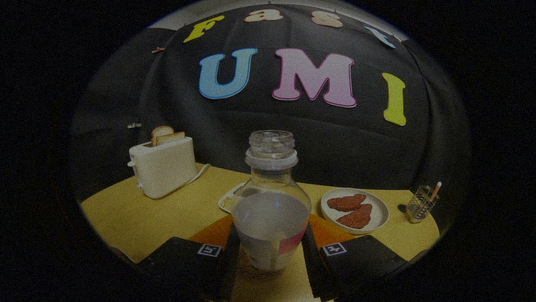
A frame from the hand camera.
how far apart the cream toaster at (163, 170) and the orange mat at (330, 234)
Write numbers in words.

Forty-one centimetres

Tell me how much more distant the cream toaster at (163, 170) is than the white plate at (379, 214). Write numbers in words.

Seven centimetres

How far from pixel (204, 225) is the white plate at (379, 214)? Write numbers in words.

Forty-two centimetres

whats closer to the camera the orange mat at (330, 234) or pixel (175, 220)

The orange mat at (330, 234)

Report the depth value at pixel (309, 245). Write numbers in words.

Seven centimetres

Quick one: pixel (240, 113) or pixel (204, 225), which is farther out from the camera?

Pixel (240, 113)

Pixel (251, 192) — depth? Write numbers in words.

Nine centimetres

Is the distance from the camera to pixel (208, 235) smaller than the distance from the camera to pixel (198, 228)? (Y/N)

Y

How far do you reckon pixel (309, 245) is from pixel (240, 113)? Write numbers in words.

Fifty-seven centimetres

